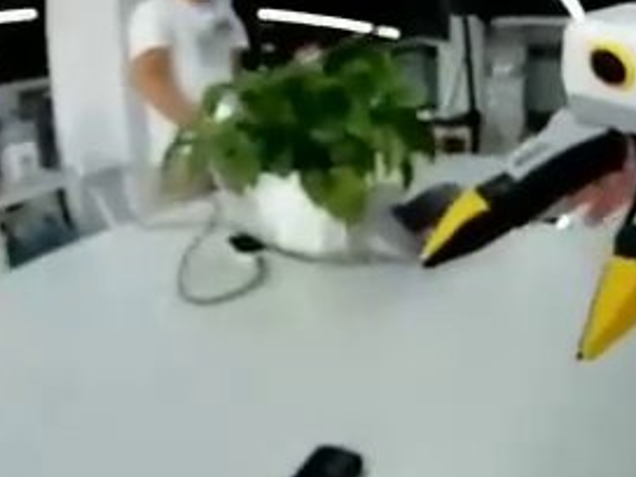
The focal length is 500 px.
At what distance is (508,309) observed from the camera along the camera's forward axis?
0.49 meters

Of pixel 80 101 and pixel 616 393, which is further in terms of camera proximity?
pixel 80 101

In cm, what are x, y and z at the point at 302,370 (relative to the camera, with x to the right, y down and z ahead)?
(-1.4, 11.7, 43.1)

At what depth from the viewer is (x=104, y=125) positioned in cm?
272.5

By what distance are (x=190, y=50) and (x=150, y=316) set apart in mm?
1106

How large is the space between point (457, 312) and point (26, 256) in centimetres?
321.2

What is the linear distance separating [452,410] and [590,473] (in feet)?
0.39

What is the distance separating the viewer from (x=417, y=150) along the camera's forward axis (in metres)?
0.66

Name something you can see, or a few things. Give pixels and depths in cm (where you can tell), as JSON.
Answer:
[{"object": "cable", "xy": [206, 270]}, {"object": "person", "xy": [171, 45], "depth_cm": 140.3}, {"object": "potted green plant", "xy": [307, 150], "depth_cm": 62.5}]

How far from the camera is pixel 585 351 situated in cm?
17.3

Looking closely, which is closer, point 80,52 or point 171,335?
point 171,335

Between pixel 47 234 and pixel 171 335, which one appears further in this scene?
pixel 47 234

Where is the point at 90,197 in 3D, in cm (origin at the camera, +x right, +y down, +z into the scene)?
(-131.6, -26.3, 265.3)

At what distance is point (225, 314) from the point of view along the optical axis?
1.868 ft

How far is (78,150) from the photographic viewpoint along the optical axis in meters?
2.96

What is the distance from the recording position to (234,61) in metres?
1.54

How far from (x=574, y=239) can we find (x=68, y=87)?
10.581 ft

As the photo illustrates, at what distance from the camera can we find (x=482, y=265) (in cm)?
62.7
